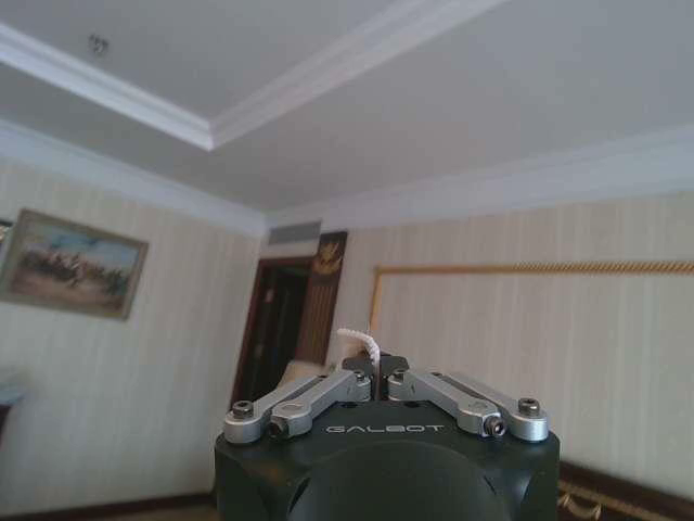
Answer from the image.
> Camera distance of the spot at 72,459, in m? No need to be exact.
2.93 meters
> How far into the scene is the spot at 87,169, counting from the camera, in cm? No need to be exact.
302 centimeters
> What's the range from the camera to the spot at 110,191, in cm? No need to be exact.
312 centimeters
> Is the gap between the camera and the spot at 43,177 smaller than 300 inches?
Yes
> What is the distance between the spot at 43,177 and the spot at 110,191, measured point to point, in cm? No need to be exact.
41 centimeters
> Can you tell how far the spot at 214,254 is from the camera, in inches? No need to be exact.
144 inches
